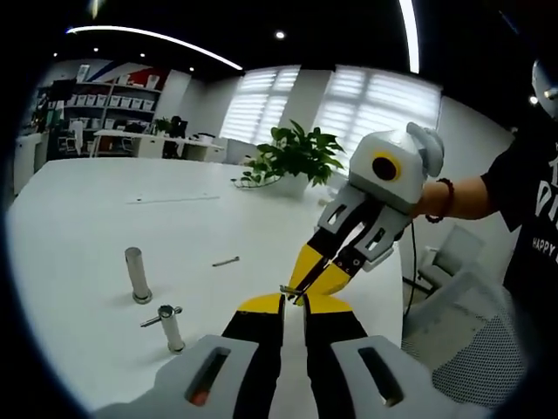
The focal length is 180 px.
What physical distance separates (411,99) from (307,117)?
1.67 meters

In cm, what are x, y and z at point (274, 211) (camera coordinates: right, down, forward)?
(-5.1, -0.2, 58.9)

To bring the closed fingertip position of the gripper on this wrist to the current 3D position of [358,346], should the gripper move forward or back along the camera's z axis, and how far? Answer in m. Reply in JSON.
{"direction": "back", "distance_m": 0.065}

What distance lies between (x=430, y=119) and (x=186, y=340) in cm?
286.1

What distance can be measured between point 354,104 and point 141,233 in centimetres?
286.9

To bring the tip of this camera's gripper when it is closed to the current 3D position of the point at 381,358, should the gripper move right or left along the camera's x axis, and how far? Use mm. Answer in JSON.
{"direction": "right", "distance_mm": 27}

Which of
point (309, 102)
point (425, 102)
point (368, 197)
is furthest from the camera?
point (309, 102)

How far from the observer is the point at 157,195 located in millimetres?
406

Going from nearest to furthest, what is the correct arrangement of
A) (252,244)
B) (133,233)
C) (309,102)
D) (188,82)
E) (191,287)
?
(191,287) → (133,233) → (252,244) → (309,102) → (188,82)

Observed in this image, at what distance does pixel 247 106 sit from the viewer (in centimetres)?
352.6

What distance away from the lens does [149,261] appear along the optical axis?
0.20 m

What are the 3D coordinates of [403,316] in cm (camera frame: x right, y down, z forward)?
(21.9, 20.2, 26.7)

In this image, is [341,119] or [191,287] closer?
[191,287]

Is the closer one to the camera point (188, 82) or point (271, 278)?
point (271, 278)

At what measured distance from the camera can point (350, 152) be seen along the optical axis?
237.2 cm

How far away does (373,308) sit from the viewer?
26.6 centimetres

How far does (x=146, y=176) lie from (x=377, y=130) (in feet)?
8.38

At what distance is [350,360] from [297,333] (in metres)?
0.17

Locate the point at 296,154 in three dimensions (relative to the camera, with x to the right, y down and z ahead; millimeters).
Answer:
(26, -261, 800)

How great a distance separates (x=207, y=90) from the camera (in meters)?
4.42

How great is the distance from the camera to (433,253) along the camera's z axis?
57.63 inches

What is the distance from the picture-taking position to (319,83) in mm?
2512

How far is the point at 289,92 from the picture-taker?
2859 mm

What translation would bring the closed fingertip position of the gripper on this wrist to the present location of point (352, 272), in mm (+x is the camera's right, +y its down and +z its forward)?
(47, -10, 23)

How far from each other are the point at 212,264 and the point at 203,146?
335.9cm

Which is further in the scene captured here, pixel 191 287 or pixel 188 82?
pixel 188 82

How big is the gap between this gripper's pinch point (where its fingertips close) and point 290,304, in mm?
139
